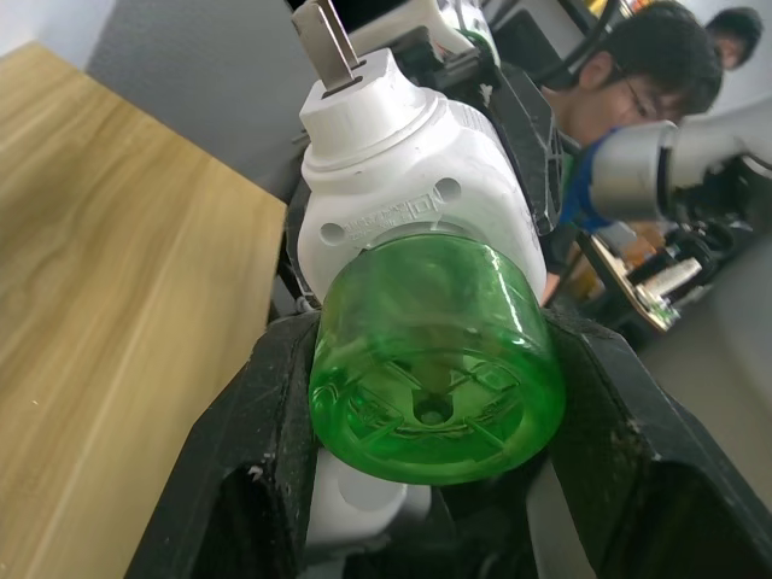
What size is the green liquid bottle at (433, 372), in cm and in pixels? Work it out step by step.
Real span ≈ 4.5 cm
Opposite edges: (414, 236), (449, 484)
Span in the image = √((449 − 414)² + (484 − 236)²) = 250 px
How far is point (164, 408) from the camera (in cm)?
31.8
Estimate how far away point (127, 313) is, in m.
0.343
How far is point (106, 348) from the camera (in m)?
0.316
